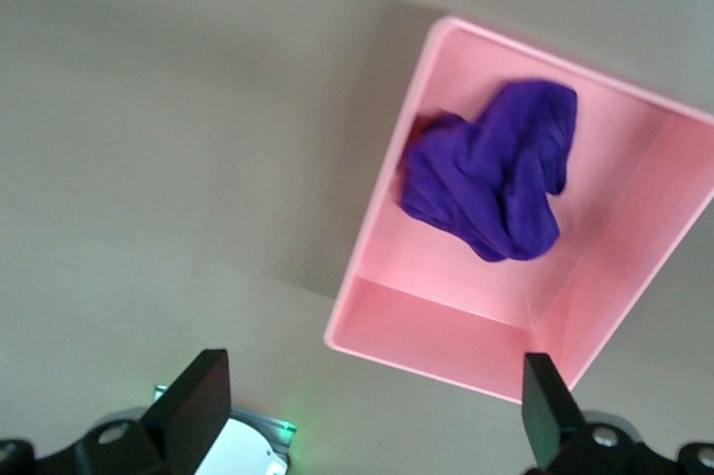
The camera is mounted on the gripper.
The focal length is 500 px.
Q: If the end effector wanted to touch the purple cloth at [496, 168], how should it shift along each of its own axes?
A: right: 87 millimeters, then up: 38 millimeters, then forward: 293 millimeters
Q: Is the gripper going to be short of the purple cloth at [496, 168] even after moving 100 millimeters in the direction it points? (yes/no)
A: yes
